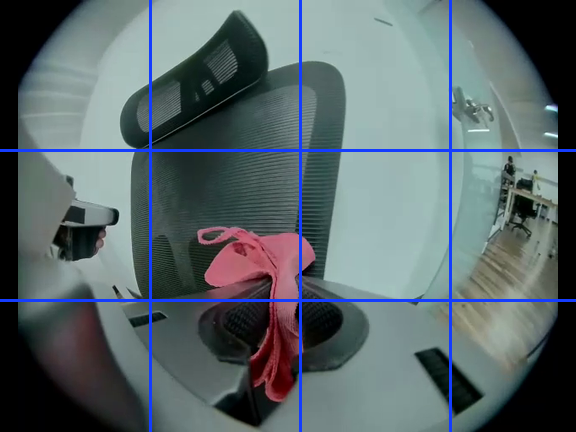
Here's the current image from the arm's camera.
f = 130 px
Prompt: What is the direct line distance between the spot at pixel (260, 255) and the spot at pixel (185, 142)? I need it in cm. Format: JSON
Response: {"answer_cm": 24}

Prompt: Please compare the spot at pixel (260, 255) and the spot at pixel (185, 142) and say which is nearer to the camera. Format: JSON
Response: {"answer": "spot at pixel (260, 255)"}

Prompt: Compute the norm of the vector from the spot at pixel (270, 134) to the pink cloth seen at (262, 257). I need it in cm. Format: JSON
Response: {"answer_cm": 14}

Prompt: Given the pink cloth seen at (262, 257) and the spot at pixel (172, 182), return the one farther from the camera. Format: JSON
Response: {"answer": "spot at pixel (172, 182)"}

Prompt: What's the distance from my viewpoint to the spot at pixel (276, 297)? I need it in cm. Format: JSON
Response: {"answer_cm": 9}

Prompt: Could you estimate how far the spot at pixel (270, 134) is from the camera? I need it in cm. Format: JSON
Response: {"answer_cm": 14}

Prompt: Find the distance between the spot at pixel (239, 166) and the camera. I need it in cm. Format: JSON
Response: {"answer_cm": 15}

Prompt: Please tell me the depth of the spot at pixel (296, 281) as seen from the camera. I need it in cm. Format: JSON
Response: {"answer_cm": 9}

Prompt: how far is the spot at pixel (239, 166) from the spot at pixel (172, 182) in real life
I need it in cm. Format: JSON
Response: {"answer_cm": 15}

